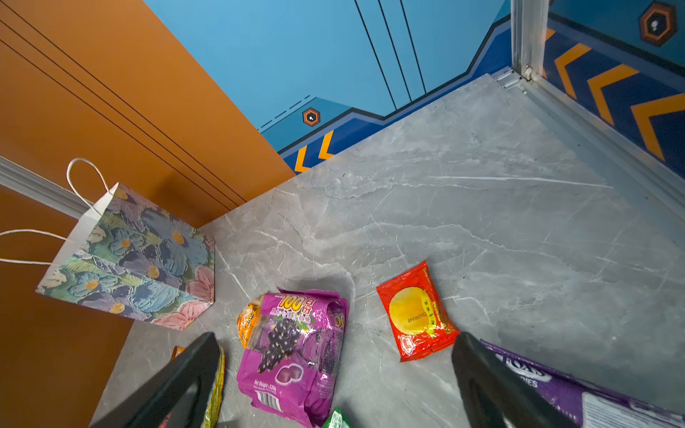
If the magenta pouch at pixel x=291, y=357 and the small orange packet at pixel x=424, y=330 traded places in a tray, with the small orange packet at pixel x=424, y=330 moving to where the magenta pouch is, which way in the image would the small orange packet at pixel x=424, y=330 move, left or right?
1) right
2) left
2
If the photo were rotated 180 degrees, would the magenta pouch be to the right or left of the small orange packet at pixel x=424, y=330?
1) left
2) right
2
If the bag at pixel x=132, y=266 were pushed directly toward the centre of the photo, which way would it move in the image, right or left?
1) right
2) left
1
